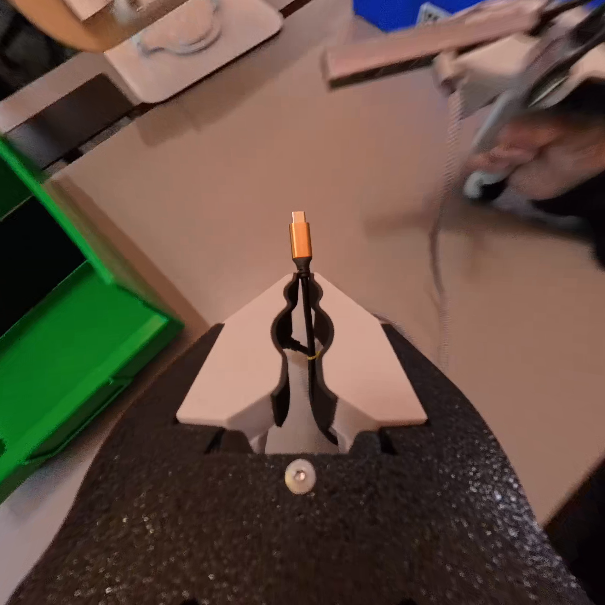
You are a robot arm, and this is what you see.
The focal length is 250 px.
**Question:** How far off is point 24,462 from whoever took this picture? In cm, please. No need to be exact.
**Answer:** About 18 centimetres.

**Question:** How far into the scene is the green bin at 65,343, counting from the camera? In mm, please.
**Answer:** About 250 millimetres.

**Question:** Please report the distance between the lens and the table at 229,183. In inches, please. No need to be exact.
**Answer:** About 11 inches.

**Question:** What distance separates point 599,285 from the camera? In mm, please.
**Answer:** About 227 millimetres.

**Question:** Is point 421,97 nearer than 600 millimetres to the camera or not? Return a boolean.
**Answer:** True

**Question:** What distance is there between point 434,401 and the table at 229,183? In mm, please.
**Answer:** About 301 millimetres.

